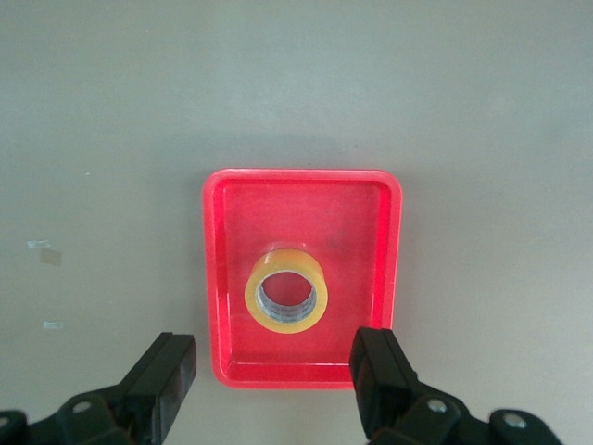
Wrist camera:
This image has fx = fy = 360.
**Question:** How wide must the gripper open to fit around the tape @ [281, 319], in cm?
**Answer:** Around 11.1 centimeters.

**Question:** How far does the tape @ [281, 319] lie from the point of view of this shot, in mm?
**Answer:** Around 507 millimeters.

